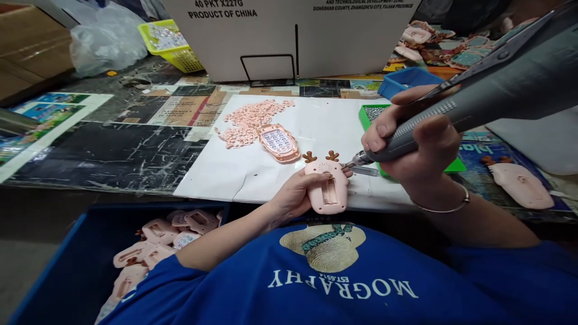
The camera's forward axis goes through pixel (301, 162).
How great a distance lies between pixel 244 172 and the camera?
30.6 centimetres

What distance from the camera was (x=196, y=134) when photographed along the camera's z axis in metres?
0.365

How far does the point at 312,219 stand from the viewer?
0.946 feet

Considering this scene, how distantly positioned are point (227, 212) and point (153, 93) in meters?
0.556

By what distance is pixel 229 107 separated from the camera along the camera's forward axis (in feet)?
1.350

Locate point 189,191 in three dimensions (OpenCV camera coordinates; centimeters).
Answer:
(-22.8, 7.9, 28.9)

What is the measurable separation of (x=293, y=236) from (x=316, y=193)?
0.086 meters

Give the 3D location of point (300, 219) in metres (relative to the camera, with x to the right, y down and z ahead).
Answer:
(-0.003, 0.153, 0.289)

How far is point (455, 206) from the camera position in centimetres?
16.8

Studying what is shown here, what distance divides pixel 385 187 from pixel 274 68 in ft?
1.777

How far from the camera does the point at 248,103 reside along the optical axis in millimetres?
415

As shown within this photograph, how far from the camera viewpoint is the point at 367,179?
29.4 cm

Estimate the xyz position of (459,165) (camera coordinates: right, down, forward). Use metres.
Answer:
(0.302, 0.009, 0.273)

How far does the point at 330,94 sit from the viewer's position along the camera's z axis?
0.444 metres

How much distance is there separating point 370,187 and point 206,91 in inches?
23.78

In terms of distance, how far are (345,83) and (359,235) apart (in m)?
0.559

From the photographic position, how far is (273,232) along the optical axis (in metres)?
0.217

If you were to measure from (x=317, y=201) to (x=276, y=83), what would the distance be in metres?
0.510
